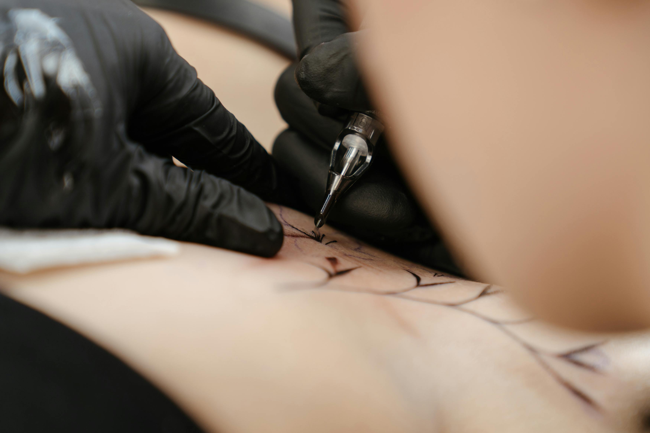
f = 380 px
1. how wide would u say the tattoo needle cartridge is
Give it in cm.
roughly 1.0 cm
